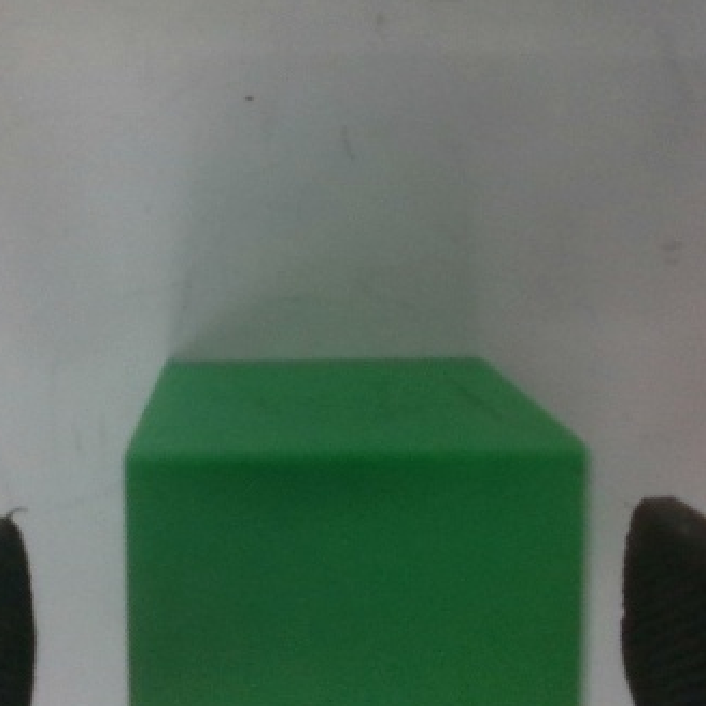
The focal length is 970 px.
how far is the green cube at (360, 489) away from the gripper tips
1.9 centimetres.

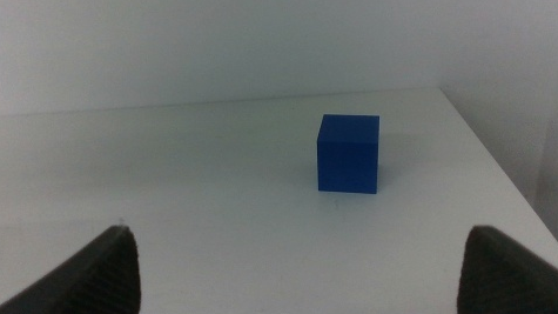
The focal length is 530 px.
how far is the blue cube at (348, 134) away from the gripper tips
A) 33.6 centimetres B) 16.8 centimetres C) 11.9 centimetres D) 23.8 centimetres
A

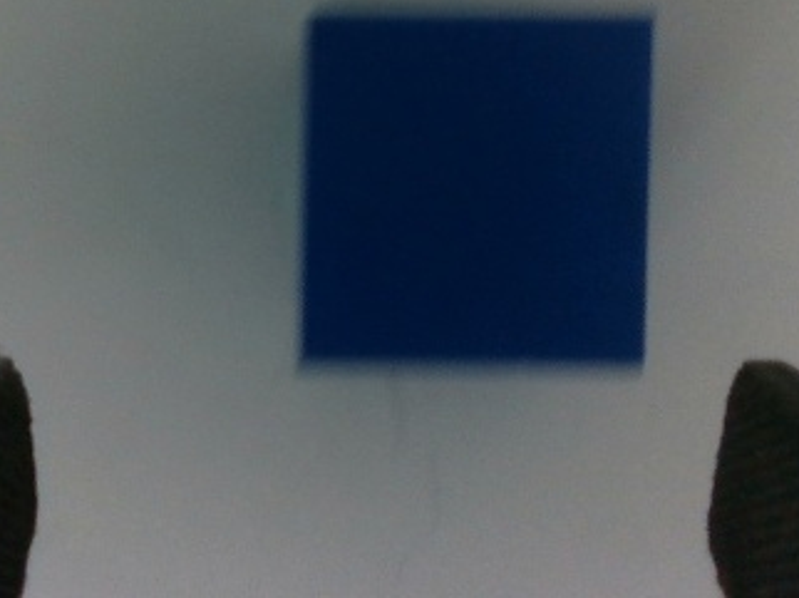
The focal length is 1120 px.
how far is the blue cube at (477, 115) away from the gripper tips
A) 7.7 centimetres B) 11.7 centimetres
A

